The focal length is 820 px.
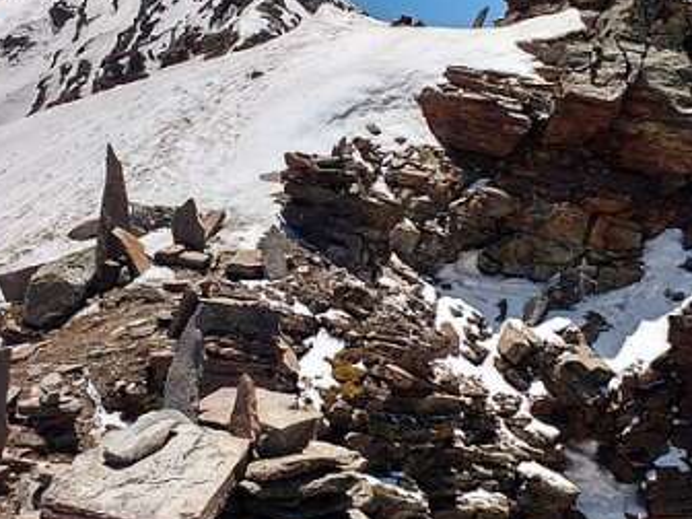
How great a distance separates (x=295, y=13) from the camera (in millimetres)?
62188

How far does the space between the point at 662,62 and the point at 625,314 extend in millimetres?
8522

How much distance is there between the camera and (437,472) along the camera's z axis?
16399mm

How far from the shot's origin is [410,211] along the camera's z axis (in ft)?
78.0

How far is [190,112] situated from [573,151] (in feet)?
45.7

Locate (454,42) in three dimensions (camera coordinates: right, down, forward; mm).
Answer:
(3955, -8078, 30953)

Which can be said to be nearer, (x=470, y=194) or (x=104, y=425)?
(x=104, y=425)

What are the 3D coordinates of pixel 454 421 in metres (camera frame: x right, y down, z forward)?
(2.18, 3.31, 16.96)

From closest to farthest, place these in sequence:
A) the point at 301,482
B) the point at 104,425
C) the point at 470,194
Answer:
the point at 301,482 → the point at 104,425 → the point at 470,194

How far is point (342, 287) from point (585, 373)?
22.7ft

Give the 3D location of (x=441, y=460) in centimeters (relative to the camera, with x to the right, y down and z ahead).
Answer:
(188, 401, 1652)

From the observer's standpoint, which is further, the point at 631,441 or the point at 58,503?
the point at 631,441

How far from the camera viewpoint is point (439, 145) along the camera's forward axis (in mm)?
25927

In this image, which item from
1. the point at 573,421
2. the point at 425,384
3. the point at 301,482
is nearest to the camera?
the point at 301,482

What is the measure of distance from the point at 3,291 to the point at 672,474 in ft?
56.6

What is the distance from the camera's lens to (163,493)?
8678 mm

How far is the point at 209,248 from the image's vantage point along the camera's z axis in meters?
19.9

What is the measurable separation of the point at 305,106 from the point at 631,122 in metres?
10.3

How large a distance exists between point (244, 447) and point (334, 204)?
1220 centimetres

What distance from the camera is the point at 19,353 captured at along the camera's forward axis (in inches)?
639

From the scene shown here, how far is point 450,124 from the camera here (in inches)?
1022

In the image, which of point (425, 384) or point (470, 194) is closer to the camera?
point (425, 384)

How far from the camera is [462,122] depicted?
2578 centimetres
